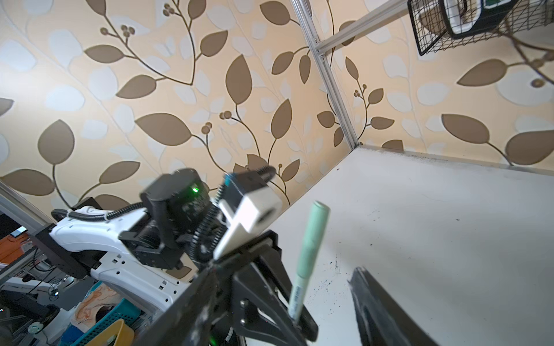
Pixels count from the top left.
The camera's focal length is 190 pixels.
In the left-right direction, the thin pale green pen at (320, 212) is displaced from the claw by 1.0 inches to the right.
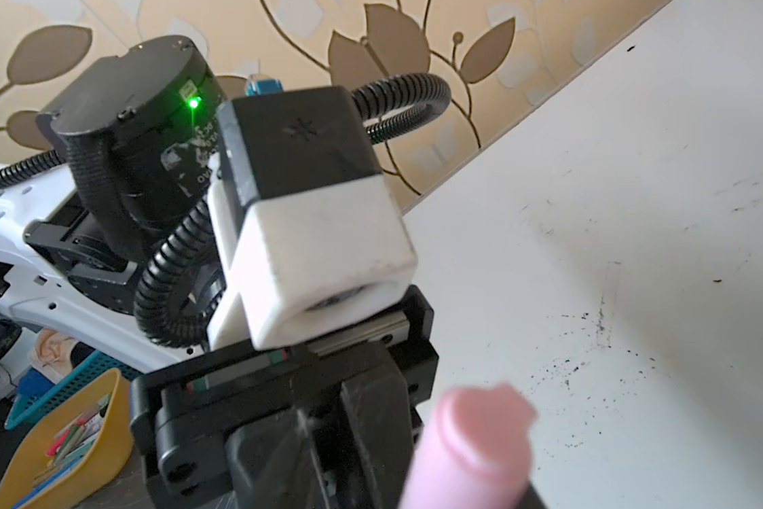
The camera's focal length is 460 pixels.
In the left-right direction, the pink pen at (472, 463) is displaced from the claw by 0.4 inches to the right.
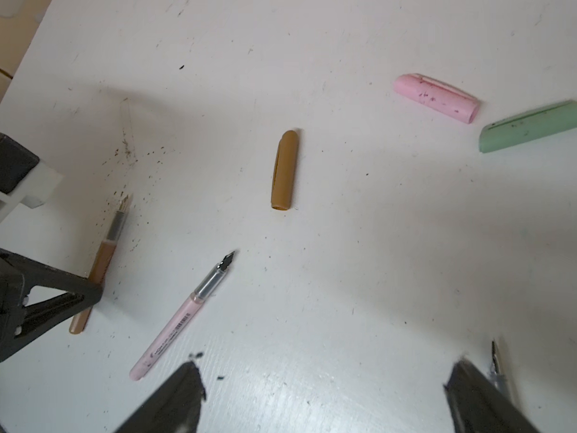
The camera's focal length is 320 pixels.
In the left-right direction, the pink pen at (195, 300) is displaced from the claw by 3.8 inches to the left.
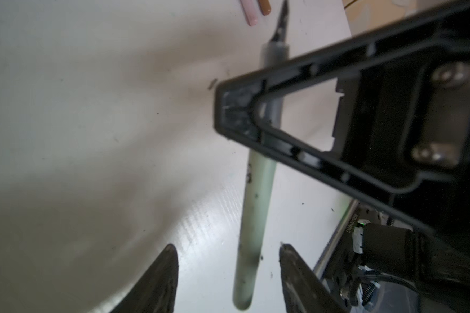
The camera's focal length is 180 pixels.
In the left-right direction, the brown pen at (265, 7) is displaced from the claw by 1.8 inches to the right.
